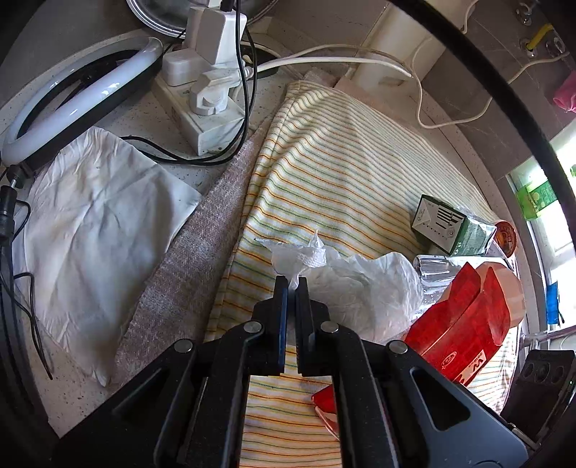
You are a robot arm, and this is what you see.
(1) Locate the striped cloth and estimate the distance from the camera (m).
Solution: 346,173, 0.210 m
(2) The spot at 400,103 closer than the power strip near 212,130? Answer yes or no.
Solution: no
